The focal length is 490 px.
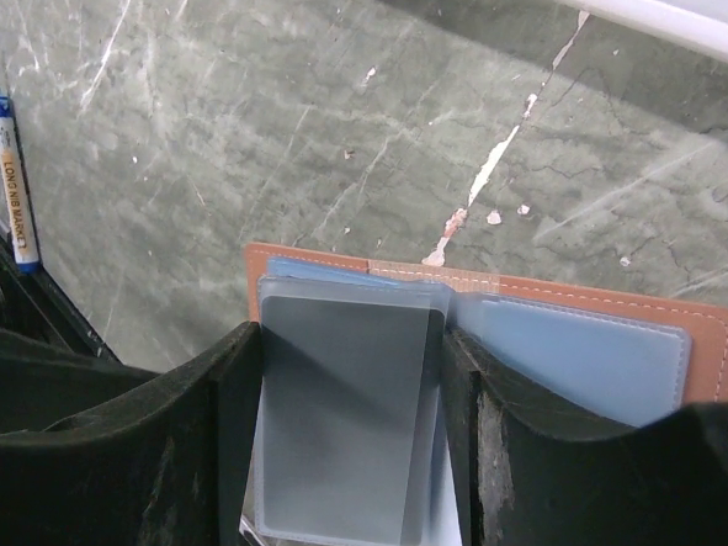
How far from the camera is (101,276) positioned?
0.271m

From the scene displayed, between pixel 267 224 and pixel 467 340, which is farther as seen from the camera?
pixel 267 224

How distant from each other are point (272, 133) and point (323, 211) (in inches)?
1.38

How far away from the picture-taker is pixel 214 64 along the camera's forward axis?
0.611 feet

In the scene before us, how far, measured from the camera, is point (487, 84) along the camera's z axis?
130 mm

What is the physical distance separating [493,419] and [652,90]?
8.6 cm

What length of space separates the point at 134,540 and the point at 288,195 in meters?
0.130

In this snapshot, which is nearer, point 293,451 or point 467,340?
point 467,340

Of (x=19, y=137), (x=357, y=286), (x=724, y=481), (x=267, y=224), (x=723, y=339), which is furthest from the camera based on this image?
(x=19, y=137)

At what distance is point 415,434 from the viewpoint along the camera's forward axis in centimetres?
14.9

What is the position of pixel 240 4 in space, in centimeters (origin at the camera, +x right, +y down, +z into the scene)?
(-4.4, -9.6, 17.3)

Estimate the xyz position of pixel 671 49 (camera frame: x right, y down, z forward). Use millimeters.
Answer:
(69, -50, 106)

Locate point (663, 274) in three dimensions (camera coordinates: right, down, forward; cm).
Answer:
(7.3, 0.0, 11.6)

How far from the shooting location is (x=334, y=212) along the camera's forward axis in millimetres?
169

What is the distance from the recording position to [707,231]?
0.109 m

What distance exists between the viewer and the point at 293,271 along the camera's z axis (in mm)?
185

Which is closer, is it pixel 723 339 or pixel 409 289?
pixel 723 339

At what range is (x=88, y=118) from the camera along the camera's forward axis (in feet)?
0.801

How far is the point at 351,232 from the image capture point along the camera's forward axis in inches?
6.56

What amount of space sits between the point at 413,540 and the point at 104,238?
0.214 meters

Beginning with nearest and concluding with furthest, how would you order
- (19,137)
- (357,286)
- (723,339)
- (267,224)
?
1. (723,339)
2. (357,286)
3. (267,224)
4. (19,137)

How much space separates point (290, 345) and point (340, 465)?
0.043m

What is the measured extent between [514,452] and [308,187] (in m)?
0.125
